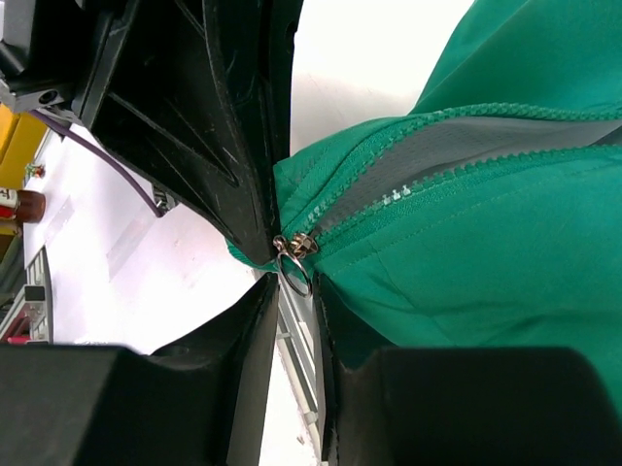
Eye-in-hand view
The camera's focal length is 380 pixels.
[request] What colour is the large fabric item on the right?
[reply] Green
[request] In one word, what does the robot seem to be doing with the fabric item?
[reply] Zipping
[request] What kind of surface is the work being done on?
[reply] A white tabletop
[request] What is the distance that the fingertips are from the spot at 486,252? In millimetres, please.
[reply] 70
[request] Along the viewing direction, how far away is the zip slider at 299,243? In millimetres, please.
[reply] 138
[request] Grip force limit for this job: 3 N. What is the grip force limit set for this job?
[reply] 3 N
